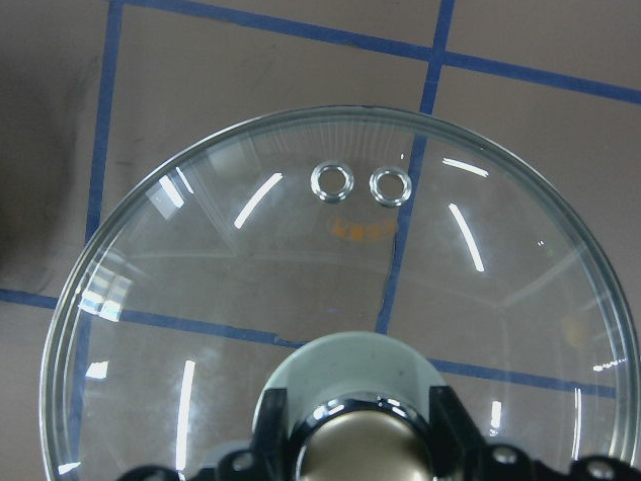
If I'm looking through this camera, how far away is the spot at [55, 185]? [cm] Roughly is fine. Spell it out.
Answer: thirty-five centimetres
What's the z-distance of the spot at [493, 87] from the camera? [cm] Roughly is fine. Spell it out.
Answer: thirty-five centimetres
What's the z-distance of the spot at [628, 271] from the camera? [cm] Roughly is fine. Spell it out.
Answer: thirty-seven centimetres
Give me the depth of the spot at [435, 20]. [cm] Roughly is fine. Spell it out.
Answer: thirty-four centimetres
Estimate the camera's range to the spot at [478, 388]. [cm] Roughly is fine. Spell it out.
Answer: thirty-eight centimetres
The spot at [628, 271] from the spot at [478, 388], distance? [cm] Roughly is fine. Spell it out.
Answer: fifteen centimetres
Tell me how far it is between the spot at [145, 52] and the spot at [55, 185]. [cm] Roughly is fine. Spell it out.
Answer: twelve centimetres
